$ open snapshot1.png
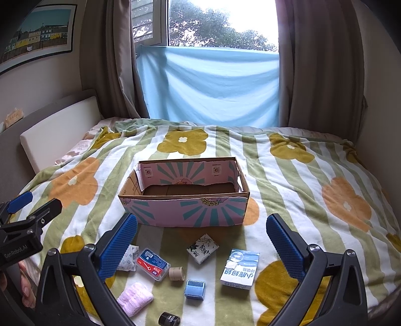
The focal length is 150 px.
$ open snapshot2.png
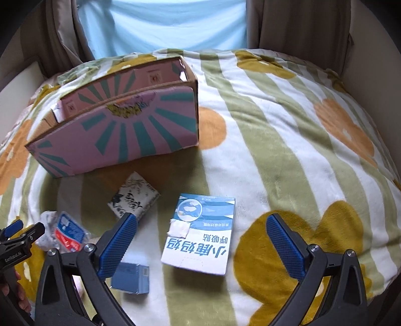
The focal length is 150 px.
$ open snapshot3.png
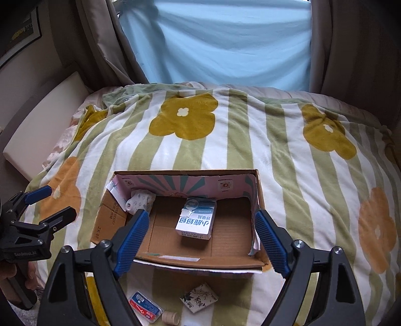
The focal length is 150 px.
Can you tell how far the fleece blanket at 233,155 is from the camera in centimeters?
40.8 cm.

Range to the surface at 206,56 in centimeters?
70.9 cm.

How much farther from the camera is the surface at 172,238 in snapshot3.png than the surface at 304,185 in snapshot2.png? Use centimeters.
13.0 cm.

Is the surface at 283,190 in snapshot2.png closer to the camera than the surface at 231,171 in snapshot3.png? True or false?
True.

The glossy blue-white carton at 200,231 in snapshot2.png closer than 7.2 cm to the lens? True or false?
False.

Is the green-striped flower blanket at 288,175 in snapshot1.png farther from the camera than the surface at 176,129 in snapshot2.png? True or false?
True.

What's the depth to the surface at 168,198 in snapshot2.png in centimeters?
19.8 cm.

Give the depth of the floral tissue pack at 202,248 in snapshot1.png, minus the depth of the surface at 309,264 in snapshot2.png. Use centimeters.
26.6 cm.

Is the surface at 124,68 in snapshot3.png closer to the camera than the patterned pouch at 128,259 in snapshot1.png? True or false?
False.

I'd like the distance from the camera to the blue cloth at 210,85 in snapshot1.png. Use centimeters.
100.1 cm.

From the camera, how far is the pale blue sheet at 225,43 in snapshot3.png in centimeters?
61.8 cm.

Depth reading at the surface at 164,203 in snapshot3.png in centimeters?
35.5 cm.

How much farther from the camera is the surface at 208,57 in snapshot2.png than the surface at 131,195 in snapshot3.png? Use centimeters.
16.4 cm.

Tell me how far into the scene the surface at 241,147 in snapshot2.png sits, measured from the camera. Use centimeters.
22.1 cm.

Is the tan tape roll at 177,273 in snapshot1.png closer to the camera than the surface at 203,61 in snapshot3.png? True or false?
True.

